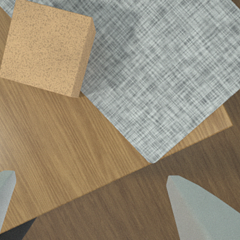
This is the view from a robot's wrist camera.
> what's the forward distance to the box at <48, 48> from the fingertips along the tool axis
Measure in cm. No need to be exact. Format: JSON
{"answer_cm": 17}
> to reach the box at <48, 48> do the jaws go right? Format: JSON
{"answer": false}
> Estimate the vertical offset, in the end effector's frame, from the end-effector axis to the box at <48, 48>. Measure in cm. No need to be exact. Format: JSON Positive means up.
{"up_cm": 3}
